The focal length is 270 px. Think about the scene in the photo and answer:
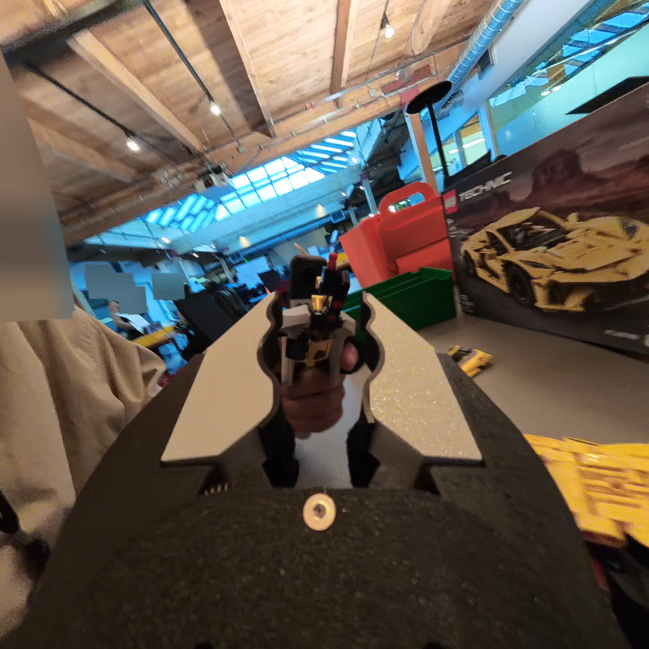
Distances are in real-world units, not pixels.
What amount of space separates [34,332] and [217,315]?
4.077 feet

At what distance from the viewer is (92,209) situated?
4712 millimetres

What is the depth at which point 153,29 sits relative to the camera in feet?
8.512

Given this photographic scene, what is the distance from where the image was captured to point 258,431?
68mm

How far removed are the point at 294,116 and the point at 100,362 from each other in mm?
5632

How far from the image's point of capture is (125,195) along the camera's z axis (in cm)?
474.7

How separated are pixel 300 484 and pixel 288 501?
30.1 cm

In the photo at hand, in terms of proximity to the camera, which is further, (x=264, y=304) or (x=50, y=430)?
(x=50, y=430)

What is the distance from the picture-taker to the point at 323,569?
43mm

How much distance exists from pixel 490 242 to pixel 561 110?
17.193 ft

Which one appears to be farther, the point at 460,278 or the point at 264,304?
the point at 460,278

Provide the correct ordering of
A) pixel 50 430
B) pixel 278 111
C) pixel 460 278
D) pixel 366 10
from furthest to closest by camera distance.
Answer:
pixel 278 111 → pixel 366 10 → pixel 460 278 → pixel 50 430

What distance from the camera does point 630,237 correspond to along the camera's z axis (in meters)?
0.277

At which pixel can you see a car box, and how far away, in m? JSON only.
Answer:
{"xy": [551, 253], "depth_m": 0.362}

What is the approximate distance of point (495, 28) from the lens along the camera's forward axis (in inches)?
125.49

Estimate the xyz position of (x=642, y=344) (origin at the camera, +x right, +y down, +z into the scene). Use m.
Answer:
(0.347, 0.022, 0.298)

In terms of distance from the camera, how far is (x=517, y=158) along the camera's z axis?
365 millimetres

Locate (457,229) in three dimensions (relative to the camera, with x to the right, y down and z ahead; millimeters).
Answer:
(258, -185, 529)
